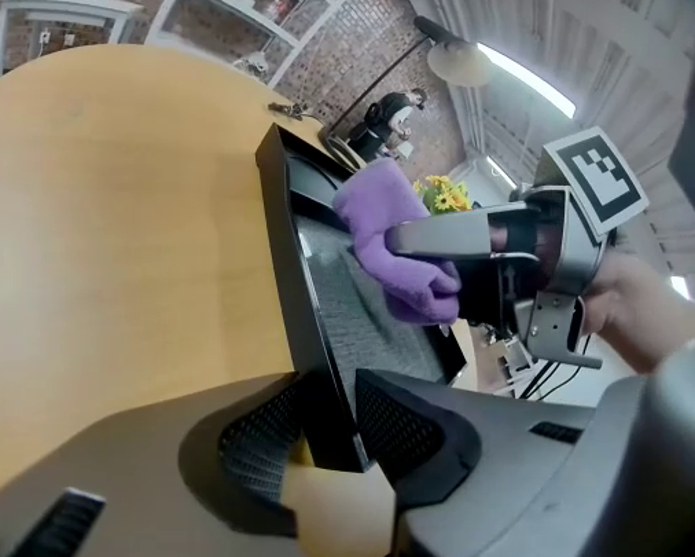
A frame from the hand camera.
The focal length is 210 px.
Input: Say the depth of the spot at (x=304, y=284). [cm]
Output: Depth: 12.4 centimeters.
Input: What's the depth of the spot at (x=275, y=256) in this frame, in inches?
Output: About 5.9 inches.
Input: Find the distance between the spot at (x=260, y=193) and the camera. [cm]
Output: It's about 19.1 centimeters away.
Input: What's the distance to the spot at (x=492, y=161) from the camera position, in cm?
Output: It's roughly 393.4 centimeters from the lens.
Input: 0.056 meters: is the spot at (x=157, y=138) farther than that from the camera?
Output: yes
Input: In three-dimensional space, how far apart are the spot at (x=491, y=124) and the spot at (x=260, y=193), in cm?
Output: Best guess: 517.0 centimeters.
